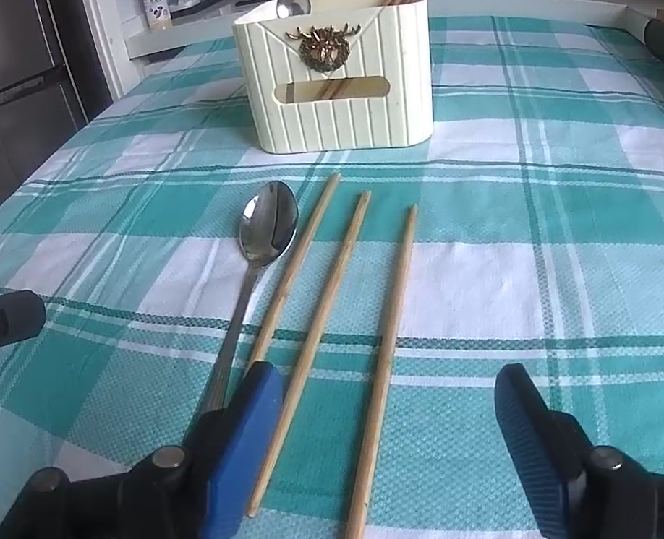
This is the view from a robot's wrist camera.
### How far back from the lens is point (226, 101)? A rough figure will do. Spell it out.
fifty-three centimetres

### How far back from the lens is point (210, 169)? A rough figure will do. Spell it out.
forty centimetres

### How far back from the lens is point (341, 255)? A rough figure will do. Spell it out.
twenty-seven centimetres

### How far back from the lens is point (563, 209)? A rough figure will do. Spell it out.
twenty-eight centimetres

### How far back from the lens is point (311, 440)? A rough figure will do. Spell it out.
nineteen centimetres

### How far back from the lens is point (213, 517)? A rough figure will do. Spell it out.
seven centimetres

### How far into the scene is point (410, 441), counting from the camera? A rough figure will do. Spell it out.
eighteen centimetres

